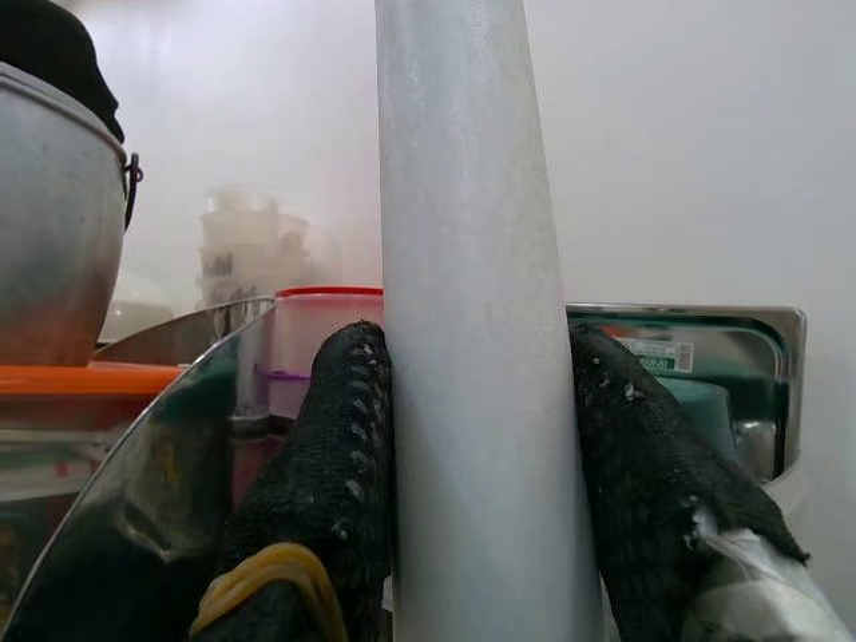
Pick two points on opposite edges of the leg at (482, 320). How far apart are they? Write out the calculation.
True size ≈ 2.8 cm
Edge pixels: (387, 324), (565, 318)
Size in the image = √((565 − 387)² + (324 − 318)²) = 178 px
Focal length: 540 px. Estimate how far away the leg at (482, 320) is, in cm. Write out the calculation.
Distance = focal length × true size / size in the image = 540 × 2.8 / 178 = 8.5 cm
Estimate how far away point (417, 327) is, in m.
0.083
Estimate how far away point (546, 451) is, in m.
0.076
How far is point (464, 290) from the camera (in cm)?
8.1
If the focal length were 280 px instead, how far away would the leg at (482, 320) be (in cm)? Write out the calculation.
Distance = focal length × true size / size in the image = 280 × 2.8 / 178 = 4.4 cm
